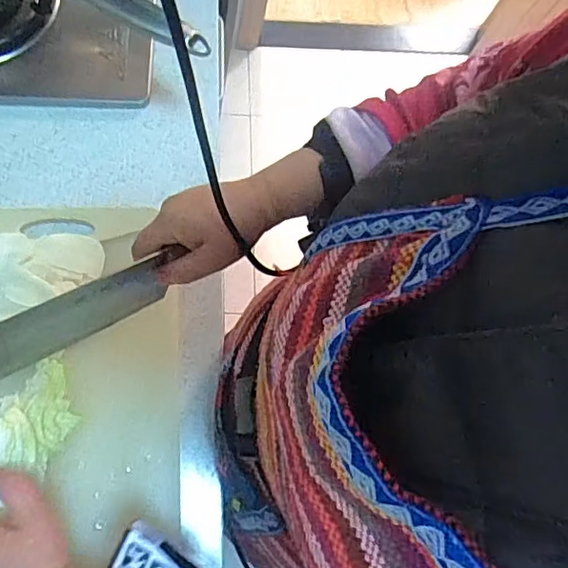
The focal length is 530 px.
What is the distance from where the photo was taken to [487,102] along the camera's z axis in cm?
25.5

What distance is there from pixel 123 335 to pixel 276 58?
1344mm

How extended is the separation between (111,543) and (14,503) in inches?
4.46

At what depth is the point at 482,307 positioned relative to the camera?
0.219m

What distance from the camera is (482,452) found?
206mm

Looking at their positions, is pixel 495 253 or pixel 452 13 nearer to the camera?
pixel 495 253

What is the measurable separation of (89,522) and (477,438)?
0.363m

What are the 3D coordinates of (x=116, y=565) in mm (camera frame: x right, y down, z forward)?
(-108, 175, 348)

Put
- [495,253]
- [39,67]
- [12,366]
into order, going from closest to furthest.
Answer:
[495,253], [12,366], [39,67]

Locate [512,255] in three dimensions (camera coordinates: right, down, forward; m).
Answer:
(0.084, -0.013, 0.220)

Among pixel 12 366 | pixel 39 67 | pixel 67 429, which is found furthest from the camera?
pixel 39 67

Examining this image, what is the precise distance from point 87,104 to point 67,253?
0.192m

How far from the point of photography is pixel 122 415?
479mm

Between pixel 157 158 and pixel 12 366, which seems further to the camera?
pixel 157 158

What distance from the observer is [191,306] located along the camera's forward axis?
0.521 meters

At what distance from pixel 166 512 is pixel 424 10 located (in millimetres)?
1930

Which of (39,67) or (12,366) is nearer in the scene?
(12,366)

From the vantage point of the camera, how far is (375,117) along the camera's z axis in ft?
1.295

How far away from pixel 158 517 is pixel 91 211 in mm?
294

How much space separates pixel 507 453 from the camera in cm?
19.4

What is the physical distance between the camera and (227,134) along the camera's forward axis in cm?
157.3

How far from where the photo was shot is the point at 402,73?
172.9 cm

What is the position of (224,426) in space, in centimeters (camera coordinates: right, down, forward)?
(-4.8, 10.4, 41.5)
